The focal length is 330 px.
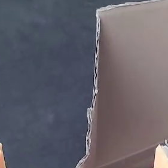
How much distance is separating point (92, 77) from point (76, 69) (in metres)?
0.02

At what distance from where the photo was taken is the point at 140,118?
0.24 meters

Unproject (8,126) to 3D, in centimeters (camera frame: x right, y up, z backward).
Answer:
(-8.3, -4.6, -35.4)

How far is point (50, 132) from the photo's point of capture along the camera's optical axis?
355 mm

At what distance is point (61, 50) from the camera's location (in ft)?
1.43

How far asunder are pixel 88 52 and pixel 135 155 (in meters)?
0.20

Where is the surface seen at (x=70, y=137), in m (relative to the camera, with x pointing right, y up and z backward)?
(-0.014, -0.057, -0.355)

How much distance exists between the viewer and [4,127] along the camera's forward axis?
352mm

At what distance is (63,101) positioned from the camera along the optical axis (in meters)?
0.38

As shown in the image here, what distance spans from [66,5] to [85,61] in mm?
120

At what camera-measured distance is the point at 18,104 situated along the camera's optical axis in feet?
1.23

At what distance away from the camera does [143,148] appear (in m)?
0.27

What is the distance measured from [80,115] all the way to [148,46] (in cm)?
18.5

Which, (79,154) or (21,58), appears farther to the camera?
(21,58)

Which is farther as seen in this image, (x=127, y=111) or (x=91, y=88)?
(x=91, y=88)

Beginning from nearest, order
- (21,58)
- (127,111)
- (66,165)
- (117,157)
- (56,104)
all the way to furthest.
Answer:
(127,111) → (117,157) → (66,165) → (56,104) → (21,58)

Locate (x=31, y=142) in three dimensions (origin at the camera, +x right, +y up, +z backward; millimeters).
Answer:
(-56, -62, -345)

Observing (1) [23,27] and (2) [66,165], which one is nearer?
(2) [66,165]

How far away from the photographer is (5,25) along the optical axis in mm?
453

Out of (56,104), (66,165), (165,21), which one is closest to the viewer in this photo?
(165,21)

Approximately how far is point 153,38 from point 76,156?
0.596ft

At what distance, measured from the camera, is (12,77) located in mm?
397

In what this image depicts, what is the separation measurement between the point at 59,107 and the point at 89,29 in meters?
0.14
